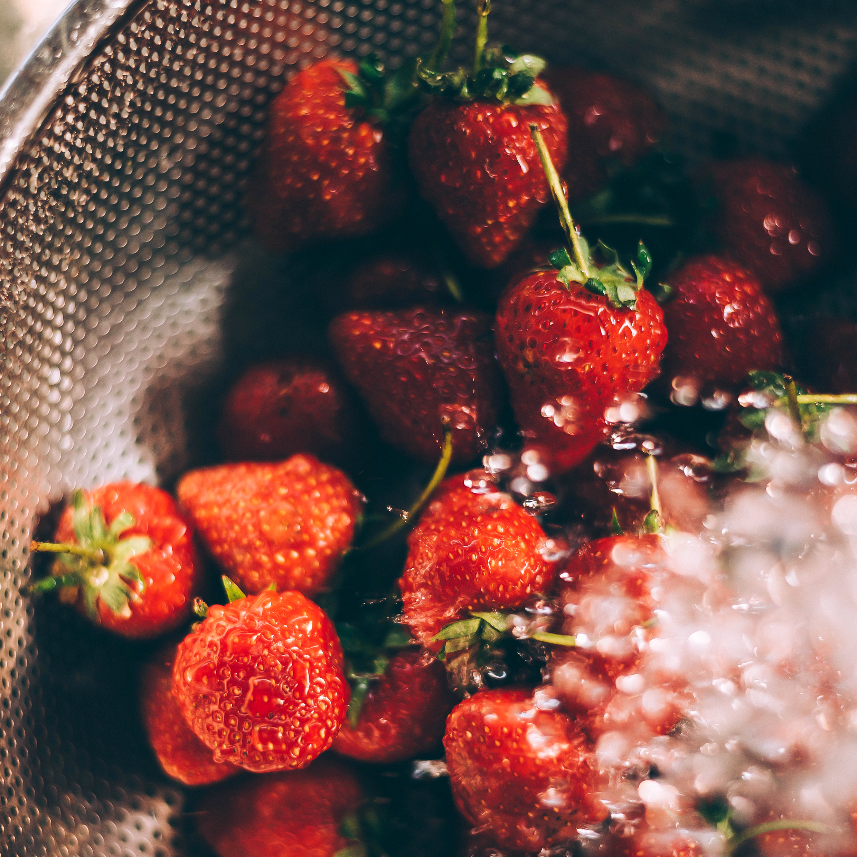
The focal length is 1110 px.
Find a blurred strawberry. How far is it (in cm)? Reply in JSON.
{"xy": [326, 158], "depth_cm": 22.1}
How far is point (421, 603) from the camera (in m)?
0.207
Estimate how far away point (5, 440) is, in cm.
22.2
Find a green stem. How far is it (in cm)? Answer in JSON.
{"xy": [559, 200], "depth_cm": 19.8}
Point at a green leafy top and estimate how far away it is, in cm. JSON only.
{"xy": [488, 79], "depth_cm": 20.7}
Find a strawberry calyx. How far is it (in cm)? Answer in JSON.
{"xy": [97, 561], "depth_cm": 21.5}
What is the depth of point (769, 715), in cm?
21.8
